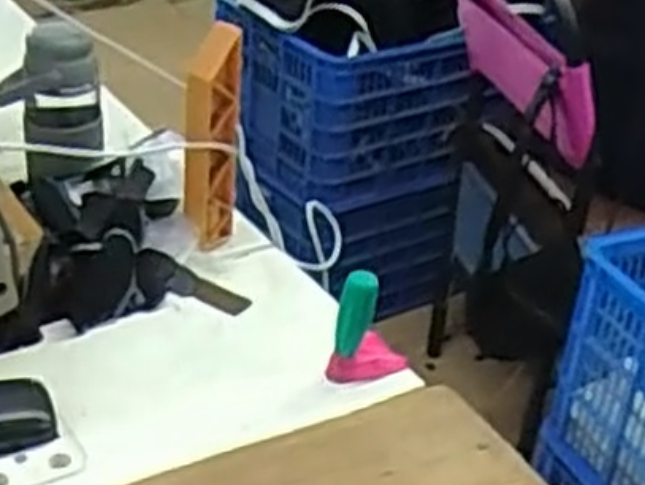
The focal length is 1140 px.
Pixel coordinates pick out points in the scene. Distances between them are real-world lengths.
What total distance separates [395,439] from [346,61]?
1494 millimetres

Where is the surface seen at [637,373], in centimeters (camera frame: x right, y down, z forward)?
(42.9, 17.8, 156.4)

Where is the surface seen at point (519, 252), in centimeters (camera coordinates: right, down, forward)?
(33.1, 1.7, 193.0)

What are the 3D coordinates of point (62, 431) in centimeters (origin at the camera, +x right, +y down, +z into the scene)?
(-19.3, 14.1, 83.9)

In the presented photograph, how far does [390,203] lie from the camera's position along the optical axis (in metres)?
2.510

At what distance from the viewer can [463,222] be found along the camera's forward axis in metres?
2.031

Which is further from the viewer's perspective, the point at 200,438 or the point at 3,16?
the point at 3,16

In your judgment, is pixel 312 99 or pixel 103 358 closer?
pixel 103 358

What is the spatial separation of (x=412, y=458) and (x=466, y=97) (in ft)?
5.348

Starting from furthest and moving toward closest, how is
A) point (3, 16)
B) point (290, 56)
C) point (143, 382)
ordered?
point (290, 56), point (3, 16), point (143, 382)

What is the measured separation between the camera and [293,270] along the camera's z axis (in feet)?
3.602

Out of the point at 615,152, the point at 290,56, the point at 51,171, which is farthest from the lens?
the point at 290,56

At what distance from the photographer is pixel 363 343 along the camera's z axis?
94.2 cm

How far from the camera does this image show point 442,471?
2.739 ft

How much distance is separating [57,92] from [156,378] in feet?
1.115

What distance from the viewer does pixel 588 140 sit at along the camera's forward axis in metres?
1.756

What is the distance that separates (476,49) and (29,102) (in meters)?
1.326

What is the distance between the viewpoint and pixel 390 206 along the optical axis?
8.256 feet

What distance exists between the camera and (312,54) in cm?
223.6

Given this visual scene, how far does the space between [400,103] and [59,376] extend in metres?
1.571

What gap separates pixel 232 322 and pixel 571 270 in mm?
988

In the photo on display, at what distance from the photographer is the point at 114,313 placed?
984 millimetres

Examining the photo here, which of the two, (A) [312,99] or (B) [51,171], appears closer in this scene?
(B) [51,171]
